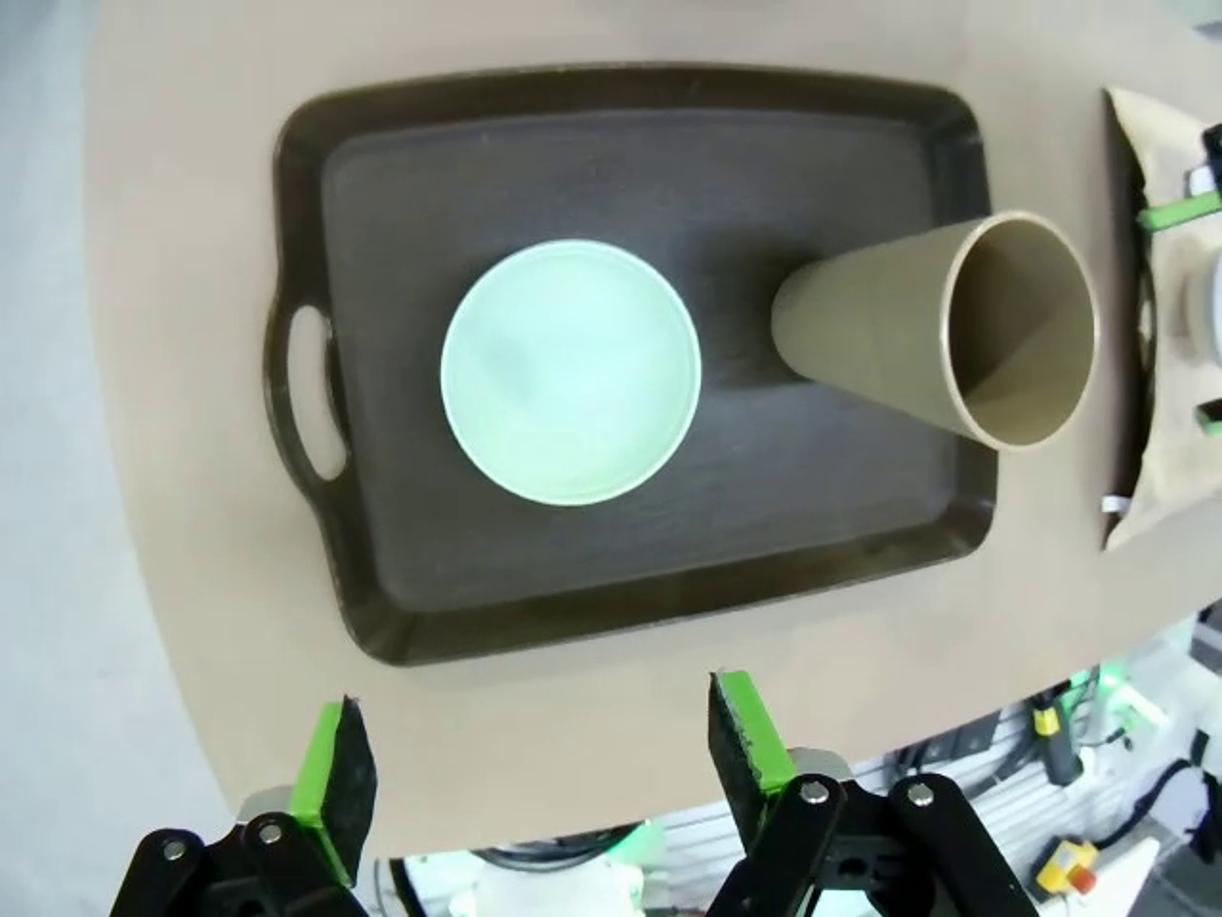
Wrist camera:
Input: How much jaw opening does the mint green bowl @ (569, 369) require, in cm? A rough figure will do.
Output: It measures about 11 cm.
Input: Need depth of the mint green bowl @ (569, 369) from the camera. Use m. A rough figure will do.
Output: Looks like 0.34 m.
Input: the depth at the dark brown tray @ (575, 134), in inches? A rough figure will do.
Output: About 13 in from the camera.
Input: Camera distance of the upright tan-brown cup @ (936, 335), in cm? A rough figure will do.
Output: Approximately 20 cm.
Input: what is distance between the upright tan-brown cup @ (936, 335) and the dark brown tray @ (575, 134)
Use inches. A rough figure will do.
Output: Looks like 8 in.
